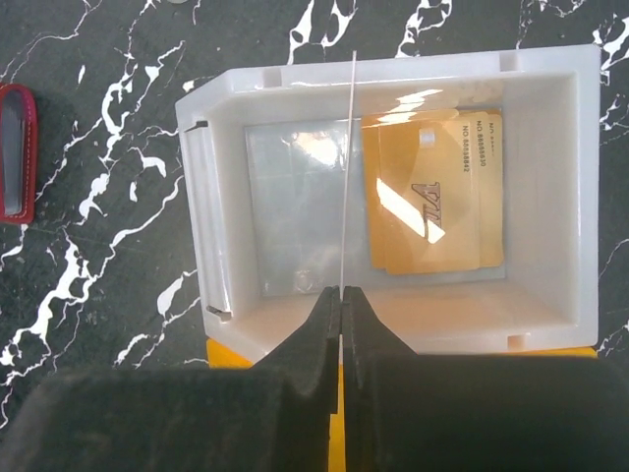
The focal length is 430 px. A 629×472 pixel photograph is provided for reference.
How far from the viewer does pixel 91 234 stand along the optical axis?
0.259 m

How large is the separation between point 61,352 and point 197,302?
3.59 inches

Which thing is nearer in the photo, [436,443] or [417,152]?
[436,443]

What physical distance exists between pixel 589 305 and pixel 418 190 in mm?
101

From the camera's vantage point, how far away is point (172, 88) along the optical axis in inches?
9.58

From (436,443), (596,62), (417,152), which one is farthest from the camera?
(417,152)

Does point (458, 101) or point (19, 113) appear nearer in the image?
point (458, 101)

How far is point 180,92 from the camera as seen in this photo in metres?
0.243

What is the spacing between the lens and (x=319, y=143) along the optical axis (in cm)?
23.8

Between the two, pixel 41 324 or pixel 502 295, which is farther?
pixel 41 324

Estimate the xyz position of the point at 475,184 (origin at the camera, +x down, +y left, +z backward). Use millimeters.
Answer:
(-28, -89, -229)

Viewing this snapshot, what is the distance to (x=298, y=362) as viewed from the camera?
0.263 feet

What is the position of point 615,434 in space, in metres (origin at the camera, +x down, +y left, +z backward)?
(0.014, -0.021, -0.028)

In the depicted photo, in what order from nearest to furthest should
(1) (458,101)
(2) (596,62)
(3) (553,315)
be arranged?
(2) (596,62), (3) (553,315), (1) (458,101)

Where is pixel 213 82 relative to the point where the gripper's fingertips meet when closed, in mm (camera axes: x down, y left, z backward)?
(-83, 46, -31)

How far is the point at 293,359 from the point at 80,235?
0.731 ft

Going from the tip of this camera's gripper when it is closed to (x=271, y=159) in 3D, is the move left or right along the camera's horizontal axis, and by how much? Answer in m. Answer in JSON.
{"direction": "left", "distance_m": 0.028}

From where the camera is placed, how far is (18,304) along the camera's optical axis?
26.9cm

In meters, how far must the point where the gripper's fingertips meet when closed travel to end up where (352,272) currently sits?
0.099

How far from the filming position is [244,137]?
239 millimetres

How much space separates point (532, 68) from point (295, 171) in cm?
12.8

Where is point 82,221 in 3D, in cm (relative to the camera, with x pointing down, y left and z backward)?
(-0.8, 13.4, -25.8)

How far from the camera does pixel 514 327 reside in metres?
0.177

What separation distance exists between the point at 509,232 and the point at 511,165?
37mm

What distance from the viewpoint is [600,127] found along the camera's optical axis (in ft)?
0.748

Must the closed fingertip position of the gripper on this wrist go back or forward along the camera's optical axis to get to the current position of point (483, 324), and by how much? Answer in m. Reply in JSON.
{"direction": "forward", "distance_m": 0.034}

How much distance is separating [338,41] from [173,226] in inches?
5.51
